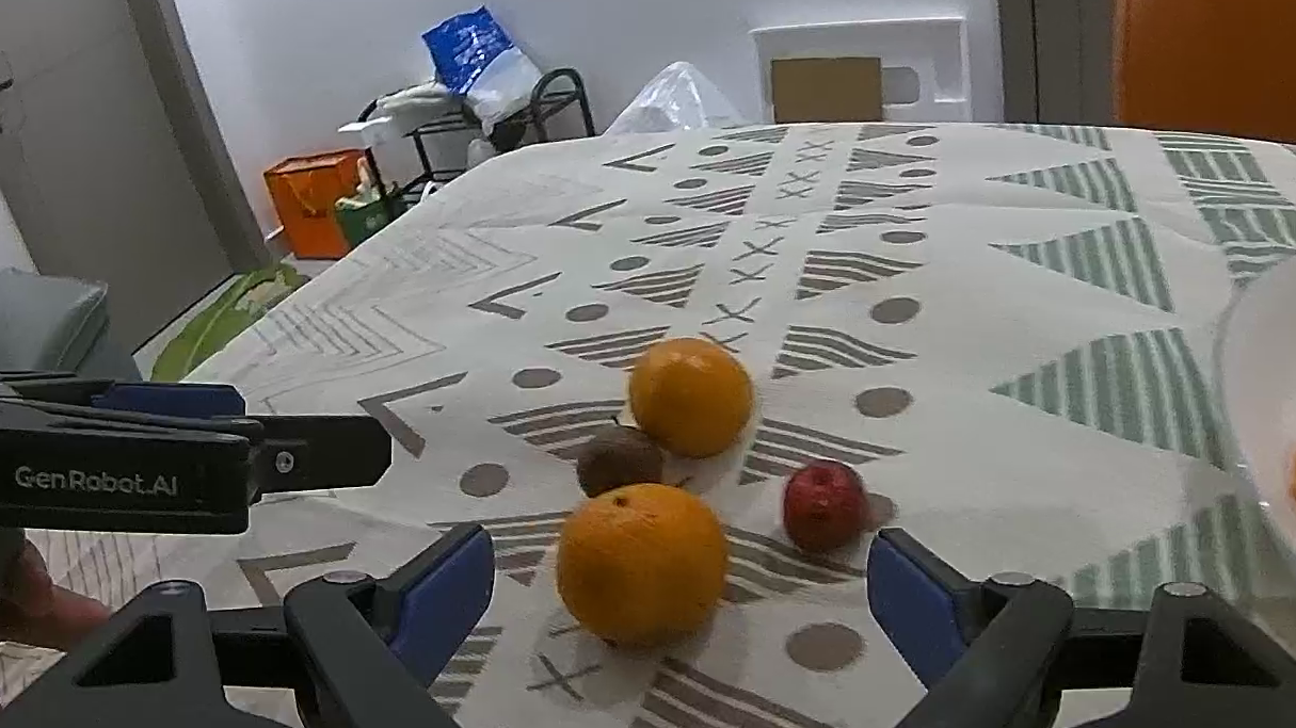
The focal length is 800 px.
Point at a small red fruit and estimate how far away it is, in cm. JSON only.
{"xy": [824, 507], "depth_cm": 20.2}
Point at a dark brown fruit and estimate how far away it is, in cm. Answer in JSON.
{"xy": [616, 459], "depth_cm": 23.0}
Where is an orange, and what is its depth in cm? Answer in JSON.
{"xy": [640, 569], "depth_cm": 18.0}
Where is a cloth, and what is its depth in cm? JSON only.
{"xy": [977, 314], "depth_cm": 27.2}
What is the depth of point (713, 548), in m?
0.19
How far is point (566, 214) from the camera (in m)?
0.44
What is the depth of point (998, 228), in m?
0.32
